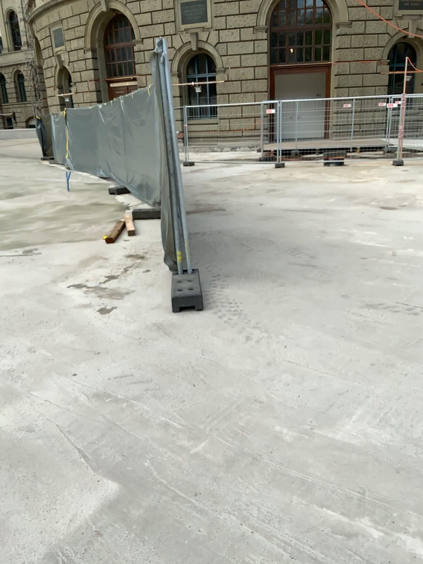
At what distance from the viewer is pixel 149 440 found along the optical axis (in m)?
2.24

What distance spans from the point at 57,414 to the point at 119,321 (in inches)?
45.6

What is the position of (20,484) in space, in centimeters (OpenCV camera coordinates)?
(-81, 86, 199)

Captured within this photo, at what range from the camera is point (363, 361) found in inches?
113

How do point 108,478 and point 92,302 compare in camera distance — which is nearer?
point 108,478

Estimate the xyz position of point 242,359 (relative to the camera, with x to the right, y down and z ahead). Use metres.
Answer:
(0.19, 0.50, 2.96)

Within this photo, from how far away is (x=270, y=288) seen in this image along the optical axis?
4.11 m

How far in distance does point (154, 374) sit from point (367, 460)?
129cm

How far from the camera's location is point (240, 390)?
8.65 ft

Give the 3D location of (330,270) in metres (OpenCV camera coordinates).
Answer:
(1.13, -0.09, 4.51)

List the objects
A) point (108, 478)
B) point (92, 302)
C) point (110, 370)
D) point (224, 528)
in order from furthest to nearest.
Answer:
point (92, 302), point (110, 370), point (108, 478), point (224, 528)

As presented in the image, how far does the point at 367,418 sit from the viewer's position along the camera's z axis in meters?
2.34

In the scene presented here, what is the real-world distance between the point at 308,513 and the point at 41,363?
189cm

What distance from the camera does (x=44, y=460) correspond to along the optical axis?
2129 millimetres

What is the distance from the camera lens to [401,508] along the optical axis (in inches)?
70.9

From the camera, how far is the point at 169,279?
13.5 feet

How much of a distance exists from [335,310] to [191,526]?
2231 mm

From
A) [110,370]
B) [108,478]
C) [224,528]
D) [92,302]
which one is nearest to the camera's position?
[224,528]

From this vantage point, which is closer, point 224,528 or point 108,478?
point 224,528

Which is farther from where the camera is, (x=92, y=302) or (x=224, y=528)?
(x=92, y=302)

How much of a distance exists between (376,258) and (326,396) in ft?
8.82

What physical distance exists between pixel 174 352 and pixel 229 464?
1110mm

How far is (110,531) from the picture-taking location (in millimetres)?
1751
